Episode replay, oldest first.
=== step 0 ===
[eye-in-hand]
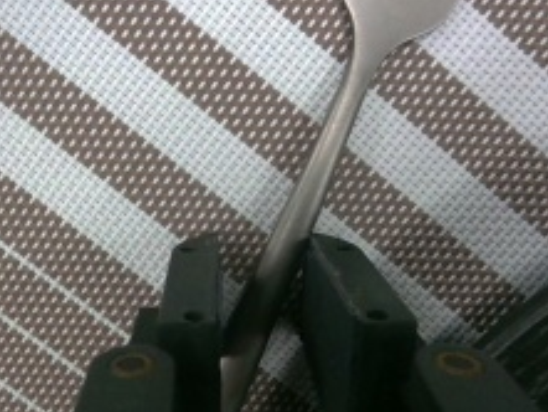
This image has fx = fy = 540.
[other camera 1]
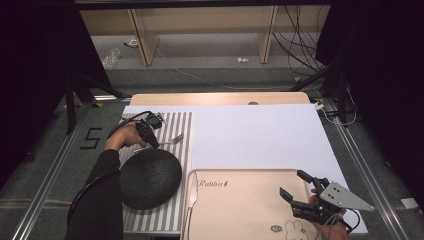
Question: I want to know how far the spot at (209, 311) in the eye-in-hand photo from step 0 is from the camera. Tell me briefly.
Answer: Maybe 0.068 meters.

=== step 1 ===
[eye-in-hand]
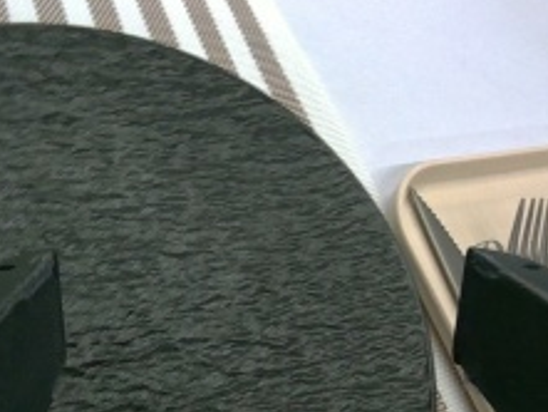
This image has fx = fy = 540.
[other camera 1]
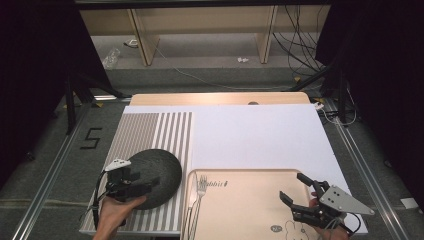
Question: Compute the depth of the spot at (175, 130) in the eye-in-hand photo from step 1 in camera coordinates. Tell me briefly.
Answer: About 0.193 meters.

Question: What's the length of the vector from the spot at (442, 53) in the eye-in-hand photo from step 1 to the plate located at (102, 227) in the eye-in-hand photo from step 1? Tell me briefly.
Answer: 0.231 meters or so.

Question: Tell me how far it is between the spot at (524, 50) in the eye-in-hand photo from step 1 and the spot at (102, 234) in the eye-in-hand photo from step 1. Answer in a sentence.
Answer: It's about 0.298 meters.

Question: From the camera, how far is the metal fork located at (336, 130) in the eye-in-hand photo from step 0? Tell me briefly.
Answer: Depth: 0.103 meters.

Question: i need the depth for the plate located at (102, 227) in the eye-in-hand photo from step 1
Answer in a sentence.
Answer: It's roughly 0.168 meters from the lens.

